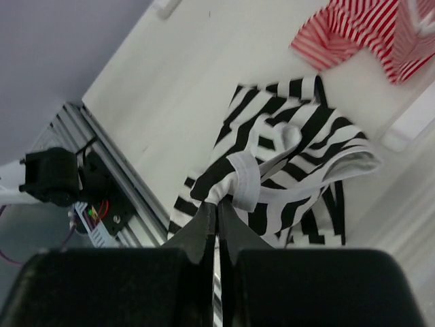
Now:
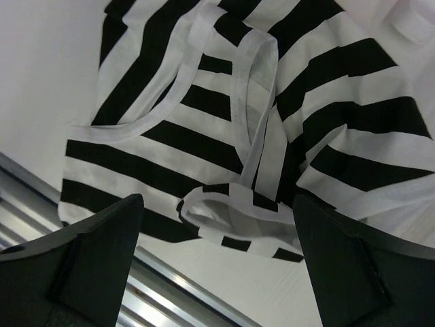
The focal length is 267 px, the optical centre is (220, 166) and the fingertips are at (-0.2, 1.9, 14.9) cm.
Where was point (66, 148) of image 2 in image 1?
[185, 180]
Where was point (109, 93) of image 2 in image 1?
[215, 160]
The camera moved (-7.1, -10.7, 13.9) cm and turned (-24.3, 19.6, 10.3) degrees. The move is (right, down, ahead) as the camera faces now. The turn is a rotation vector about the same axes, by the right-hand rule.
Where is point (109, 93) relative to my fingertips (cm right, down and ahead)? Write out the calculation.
In image 1: (215, 160)
Lens distortion: small
Corrected for the turn = (215, 160) rotated by (24.3, -19.6, -10.3) degrees = (99, 43)
Parallax in y = 43 − 93 = -50 px
Pixels from centre = 43 − 166 = -123 px
Depth = (focal length × move down − pixels from centre × move ahead) ÷ parallax = (267 × (-10.7) − (-123) × 13.9) ÷ (-50) = (-2856.9 − (-1709.7)) ÷ (-50) = -1147.2 ÷ (-50) = 22.9 cm
Right of the camera = (x − centre x) × depth ÷ focal length = (109 − 220) × 22.9 ÷ 267 = -9.5 cm
Down from the camera = (y − centre y) × depth ÷ focal length = (93 − 166) × 22.9 ÷ 267 = -6.3 cm
From the fingertips = (right, down, depth) − fingertips = (-9.5, -6.3, 22.9) − (-0.2, 1.9, 14.9) = (-9.3, -8.2, 8.0) cm
Between the fingers? no
